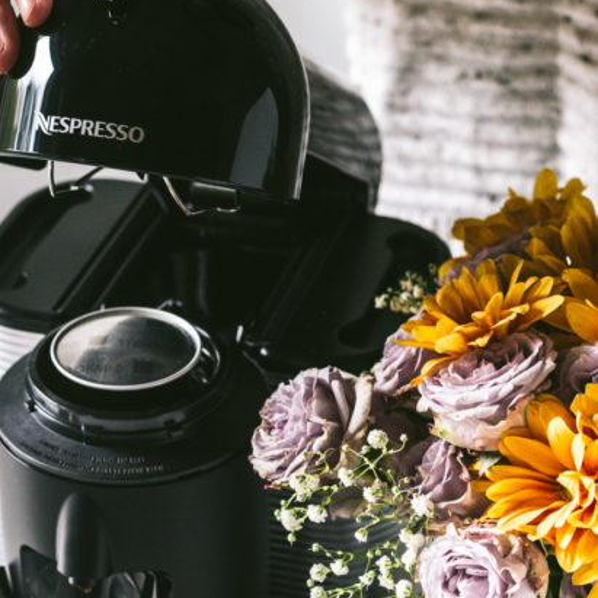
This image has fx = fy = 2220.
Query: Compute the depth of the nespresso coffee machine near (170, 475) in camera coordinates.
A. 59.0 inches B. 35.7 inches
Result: B
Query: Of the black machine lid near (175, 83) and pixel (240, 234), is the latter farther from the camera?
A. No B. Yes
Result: B
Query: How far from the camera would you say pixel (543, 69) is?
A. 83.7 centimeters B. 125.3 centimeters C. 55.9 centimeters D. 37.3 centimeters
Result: B
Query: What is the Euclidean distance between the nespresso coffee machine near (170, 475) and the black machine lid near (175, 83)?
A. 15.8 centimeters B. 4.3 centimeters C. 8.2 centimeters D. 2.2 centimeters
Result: A
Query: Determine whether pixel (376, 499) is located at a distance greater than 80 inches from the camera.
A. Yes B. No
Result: B
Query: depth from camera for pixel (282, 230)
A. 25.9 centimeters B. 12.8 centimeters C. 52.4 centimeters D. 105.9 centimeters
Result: D
